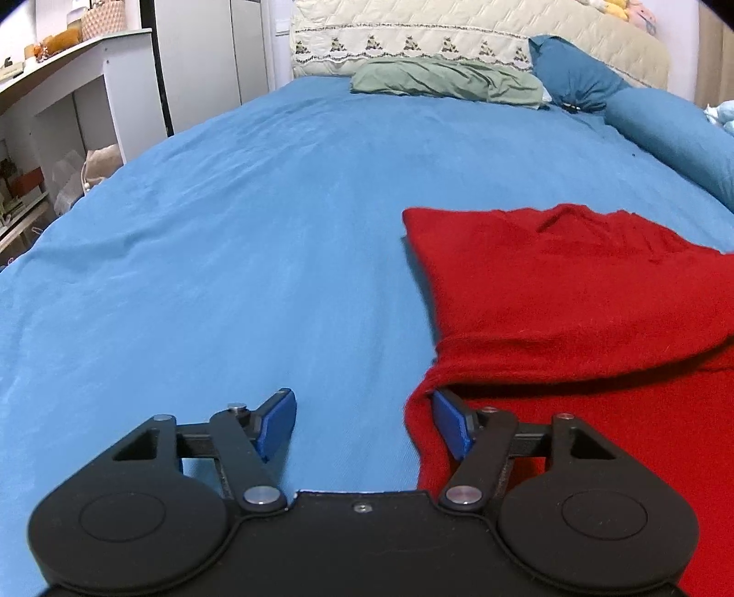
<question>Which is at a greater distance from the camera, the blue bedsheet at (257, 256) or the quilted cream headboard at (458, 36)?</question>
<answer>That would be the quilted cream headboard.</answer>
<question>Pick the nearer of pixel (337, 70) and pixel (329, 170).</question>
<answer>Pixel (329, 170) is closest.</answer>
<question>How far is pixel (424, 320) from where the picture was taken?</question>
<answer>It's about 17.8 centimetres away.</answer>
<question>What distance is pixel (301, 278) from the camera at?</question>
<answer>20.7 centimetres, roughly.</answer>
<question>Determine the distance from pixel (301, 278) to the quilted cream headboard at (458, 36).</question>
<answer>134.6 centimetres</answer>
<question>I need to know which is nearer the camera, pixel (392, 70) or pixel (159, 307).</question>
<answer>Pixel (159, 307) is the nearer one.</answer>
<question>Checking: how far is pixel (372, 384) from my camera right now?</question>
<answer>Approximately 15.0 centimetres.</answer>
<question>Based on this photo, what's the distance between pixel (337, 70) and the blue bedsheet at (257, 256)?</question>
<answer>About 126.8 centimetres, straight-line.</answer>
